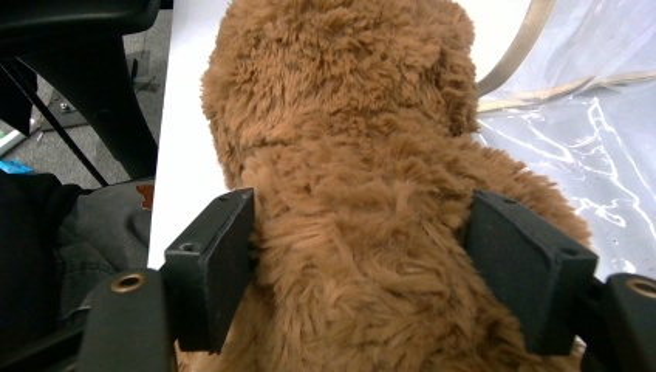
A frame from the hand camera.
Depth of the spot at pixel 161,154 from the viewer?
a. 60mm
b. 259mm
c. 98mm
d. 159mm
b

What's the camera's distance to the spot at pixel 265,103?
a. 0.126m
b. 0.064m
a

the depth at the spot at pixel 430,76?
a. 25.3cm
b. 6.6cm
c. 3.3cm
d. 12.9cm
d

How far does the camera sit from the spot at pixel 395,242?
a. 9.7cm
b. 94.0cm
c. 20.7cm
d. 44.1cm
a

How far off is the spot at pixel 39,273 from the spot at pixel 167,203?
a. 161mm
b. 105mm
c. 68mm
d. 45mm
b

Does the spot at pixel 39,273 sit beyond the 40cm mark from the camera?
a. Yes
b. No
b

